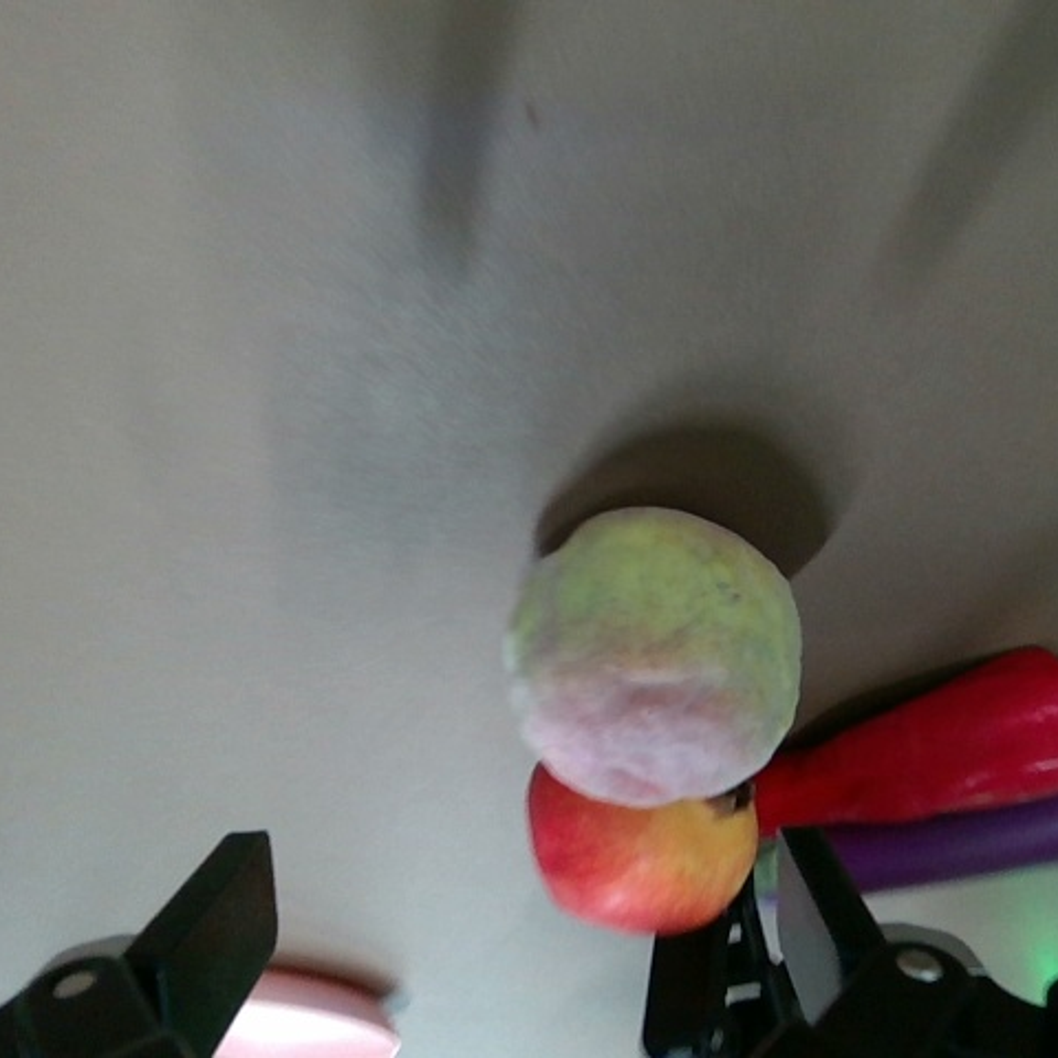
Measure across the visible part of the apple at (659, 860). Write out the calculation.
True span ≈ 7.2 cm
Endpoints: (533, 839), (746, 875)
Span in pixels = √((746 - 533)² + (875 - 839)²) = 216 px
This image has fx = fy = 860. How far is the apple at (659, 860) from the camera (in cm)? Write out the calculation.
Distance from the camera = focal length · true span / span in pixels = 860 · 7.2 / 216 = 28.7 cm
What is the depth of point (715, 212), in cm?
16.9
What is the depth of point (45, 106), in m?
0.160
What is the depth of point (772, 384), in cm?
19.9
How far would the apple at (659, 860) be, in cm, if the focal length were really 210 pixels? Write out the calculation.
Distance from the camera = focal length · true span / span in pixels = 210 · 7.2 / 216 = 7.0 cm
